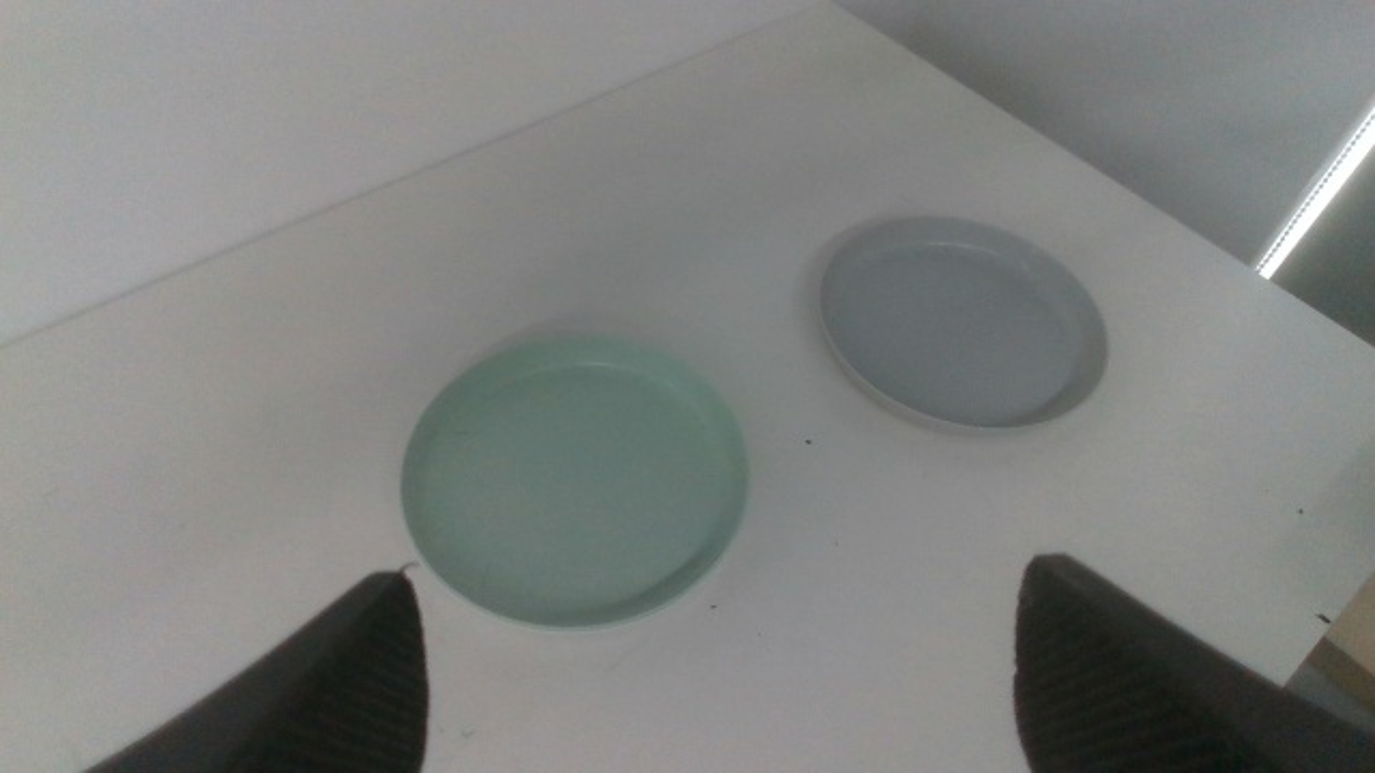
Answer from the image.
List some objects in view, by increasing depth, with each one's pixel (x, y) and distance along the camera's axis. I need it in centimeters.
1. green plate: [579, 482]; 55.7 cm
2. gray plate: [963, 323]; 65.1 cm

